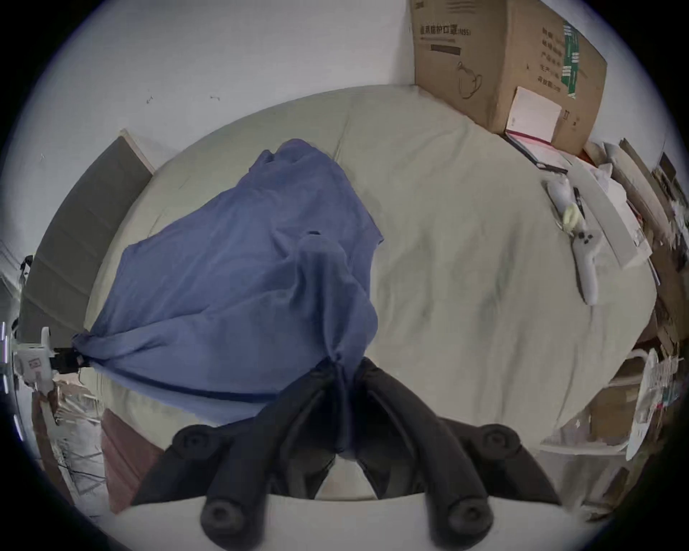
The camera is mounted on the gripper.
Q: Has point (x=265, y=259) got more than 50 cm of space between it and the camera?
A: No
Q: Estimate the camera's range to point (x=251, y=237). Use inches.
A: Estimated at 10.1 in.
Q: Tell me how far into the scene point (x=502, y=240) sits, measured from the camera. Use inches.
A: Somewhere near 8.2 in.
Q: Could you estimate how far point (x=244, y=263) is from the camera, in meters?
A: Approximately 0.238 m.
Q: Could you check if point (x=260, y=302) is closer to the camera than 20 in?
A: Yes
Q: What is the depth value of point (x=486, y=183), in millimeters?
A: 256 mm, roughly.
